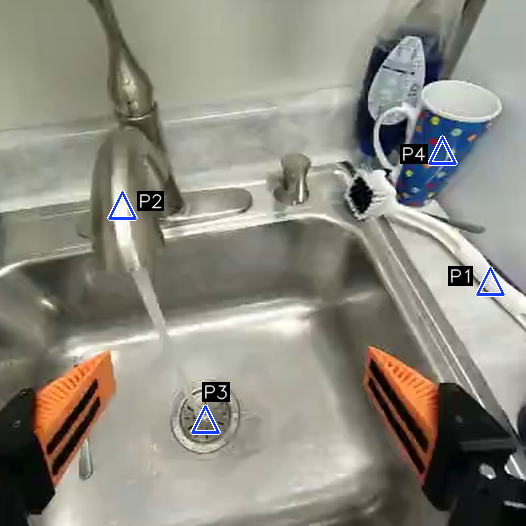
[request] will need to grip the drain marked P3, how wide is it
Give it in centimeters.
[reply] 10.7 cm
